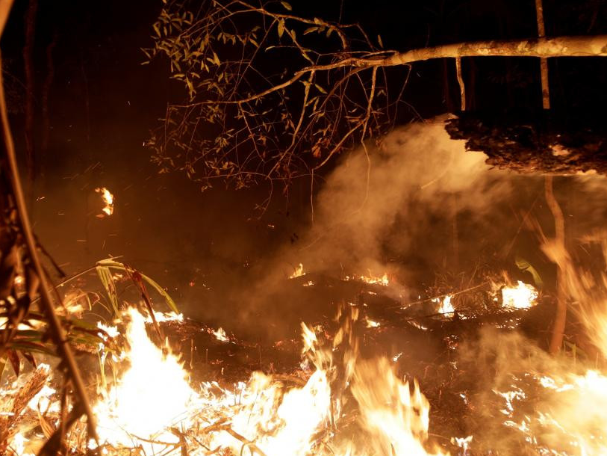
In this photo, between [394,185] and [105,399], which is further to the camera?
[394,185]

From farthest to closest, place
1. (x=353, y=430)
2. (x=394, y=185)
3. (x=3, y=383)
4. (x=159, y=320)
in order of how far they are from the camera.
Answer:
(x=394, y=185), (x=159, y=320), (x=3, y=383), (x=353, y=430)

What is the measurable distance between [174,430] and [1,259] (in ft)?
10.3

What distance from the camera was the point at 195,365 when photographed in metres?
6.23

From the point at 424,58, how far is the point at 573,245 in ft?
22.1

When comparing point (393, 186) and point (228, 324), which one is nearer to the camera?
point (228, 324)

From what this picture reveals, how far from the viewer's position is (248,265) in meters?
9.60

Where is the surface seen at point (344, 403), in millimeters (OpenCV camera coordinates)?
(549, 2334, 5025)

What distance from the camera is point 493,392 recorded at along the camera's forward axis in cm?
523

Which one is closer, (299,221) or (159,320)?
(159,320)

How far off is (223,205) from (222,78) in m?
6.16

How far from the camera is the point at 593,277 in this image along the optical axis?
22.8 ft

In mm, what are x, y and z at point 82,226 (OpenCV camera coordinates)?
(-5507, -48, 9536)

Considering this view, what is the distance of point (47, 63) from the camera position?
8.44 meters

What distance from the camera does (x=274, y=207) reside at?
10112mm

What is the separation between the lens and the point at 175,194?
32.7ft

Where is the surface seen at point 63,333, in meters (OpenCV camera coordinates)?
(-0.68, 0.30, 1.08)

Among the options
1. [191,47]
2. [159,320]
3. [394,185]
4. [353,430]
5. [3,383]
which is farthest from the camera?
[394,185]

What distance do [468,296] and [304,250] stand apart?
400cm

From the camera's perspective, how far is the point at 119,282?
8.53 metres

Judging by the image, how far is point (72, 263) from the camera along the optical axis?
9.35 meters

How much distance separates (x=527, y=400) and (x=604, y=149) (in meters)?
4.09

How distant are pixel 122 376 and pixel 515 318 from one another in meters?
6.53
